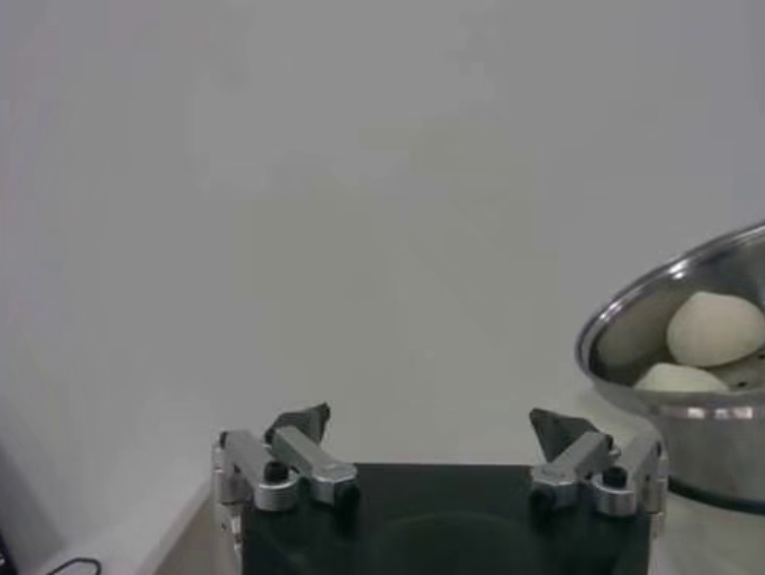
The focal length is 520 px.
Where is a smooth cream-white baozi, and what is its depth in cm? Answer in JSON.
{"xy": [715, 332], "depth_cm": 42.4}
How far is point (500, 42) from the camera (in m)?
0.62
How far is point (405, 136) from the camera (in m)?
0.63
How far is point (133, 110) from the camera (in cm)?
61.5
